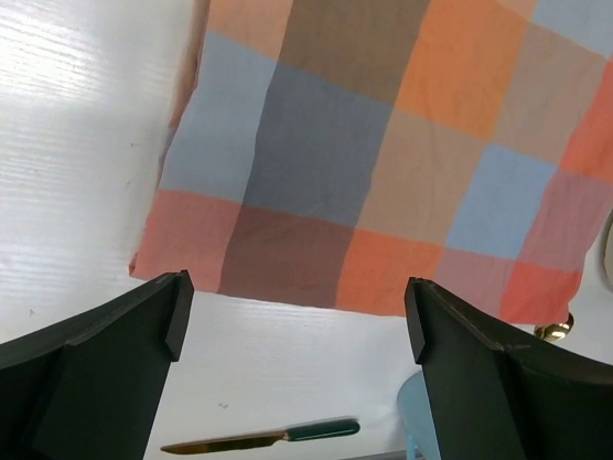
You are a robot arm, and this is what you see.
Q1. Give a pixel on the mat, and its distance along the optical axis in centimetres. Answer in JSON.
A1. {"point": [401, 146], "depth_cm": 35}

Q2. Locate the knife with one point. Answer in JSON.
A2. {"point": [264, 438]}

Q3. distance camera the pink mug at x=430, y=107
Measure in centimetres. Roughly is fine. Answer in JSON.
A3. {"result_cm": null}

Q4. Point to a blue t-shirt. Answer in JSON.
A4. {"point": null}

